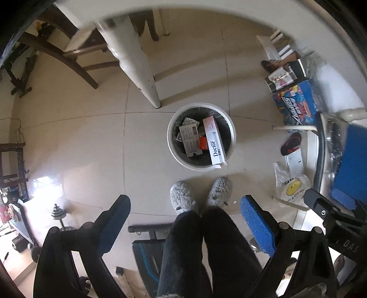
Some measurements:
real distance the white toothpaste box at [214, 143] to the white waste bin at [201, 137]: 4.4 in
estimated depth of the point at [82, 65]: 27.3 in
the point at [163, 62] camera depth: 29.0 in
the white toothpaste box at [214, 143] depth (from camera): 19.7 in
distance the white counter leg at [140, 66] to the point at [82, 65]: 35.2 in
closest to lens, the point at [201, 179] or the white waste bin at [201, 137]: The white waste bin at [201, 137]
